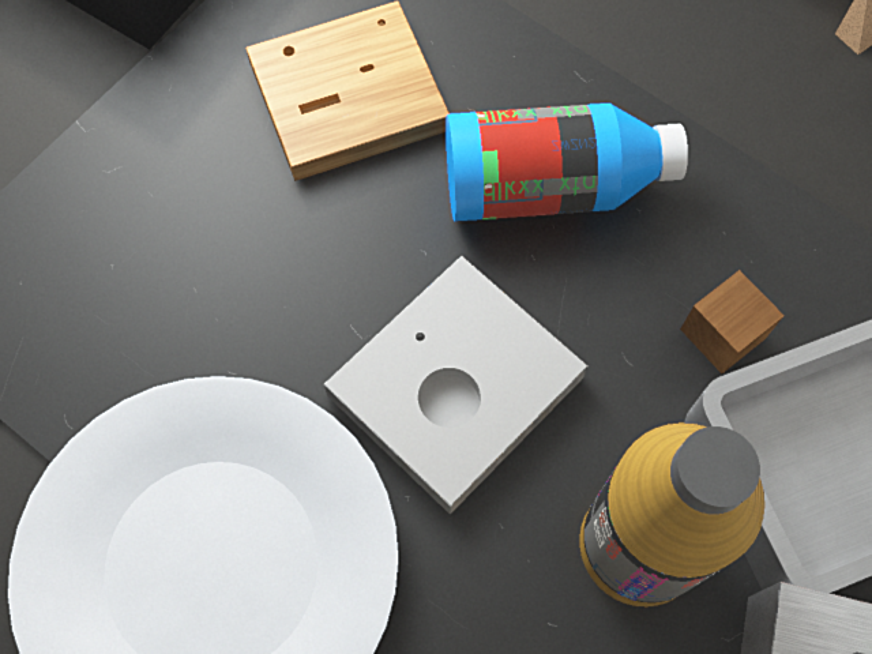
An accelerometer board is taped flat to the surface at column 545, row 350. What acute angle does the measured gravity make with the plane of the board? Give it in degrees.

90

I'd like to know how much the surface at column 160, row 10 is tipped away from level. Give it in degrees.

90

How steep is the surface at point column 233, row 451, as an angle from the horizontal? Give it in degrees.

24

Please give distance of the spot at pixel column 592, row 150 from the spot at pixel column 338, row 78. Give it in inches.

6.3

